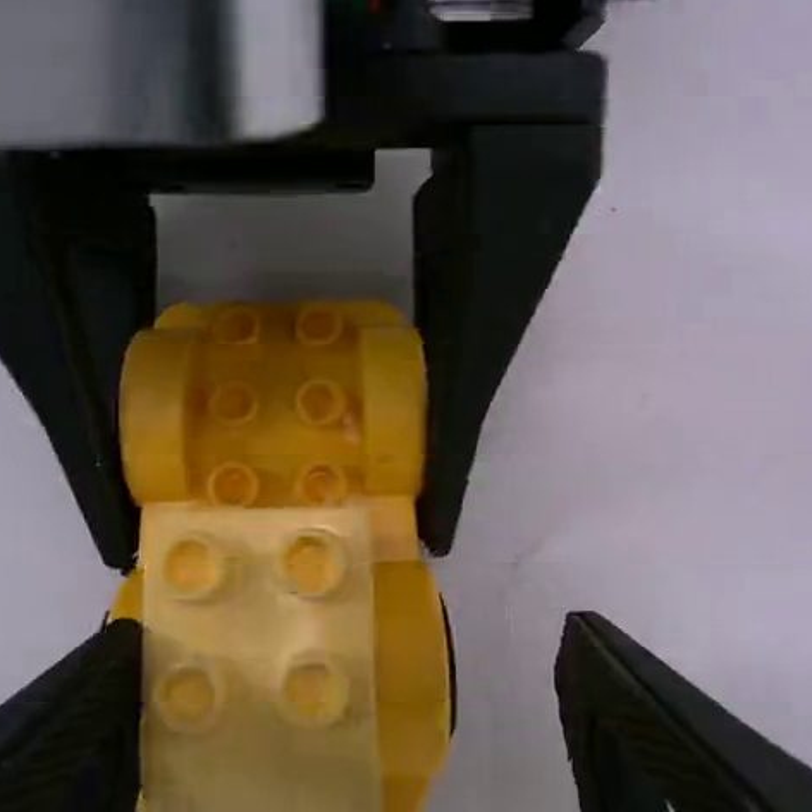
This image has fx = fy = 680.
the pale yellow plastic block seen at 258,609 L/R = left
